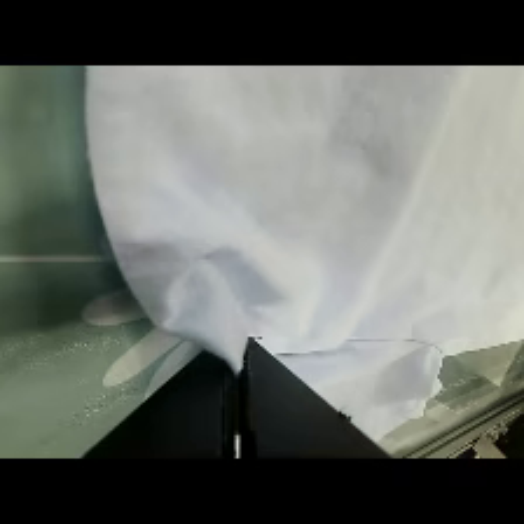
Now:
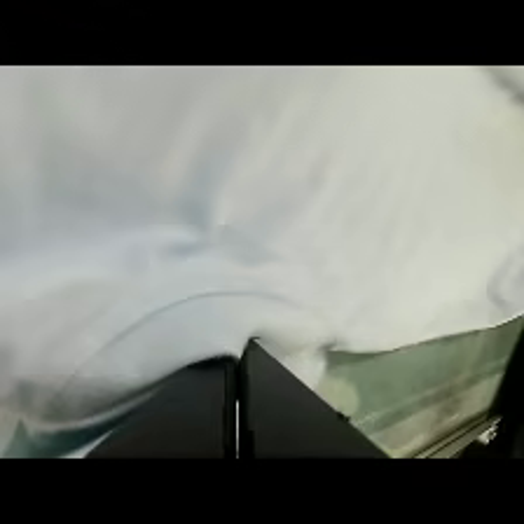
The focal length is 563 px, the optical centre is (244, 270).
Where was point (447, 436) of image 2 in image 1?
[499, 404]
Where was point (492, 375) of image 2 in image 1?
out of view
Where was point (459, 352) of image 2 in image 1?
out of view
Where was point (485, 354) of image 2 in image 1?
out of view
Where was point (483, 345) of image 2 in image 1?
out of view
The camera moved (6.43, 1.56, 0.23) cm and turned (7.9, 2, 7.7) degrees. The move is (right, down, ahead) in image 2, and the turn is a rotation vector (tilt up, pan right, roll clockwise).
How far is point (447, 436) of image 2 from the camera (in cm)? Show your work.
Match in image 1: (499, 404)
Lens distortion: small
Without the rotation = (499, 404) rotated by (-7.9, -2, -7.7) degrees = (506, 451)
Disparity in x = 506 - 447 = 59 px
Pixels from centre = 506 - 244 = 262 px
Depth = (focal length * move right - pixels from centre * move ahead) / disparity = (563 * 6.43 - 262 * 0.23) / 59 = (3620.09 - 60.26) / 59 = 3559.83 / 59 = 60.3 cm
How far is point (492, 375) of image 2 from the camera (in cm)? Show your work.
Match in image 1: out of view, so can't triangulate
Depth: about 64.8 cm
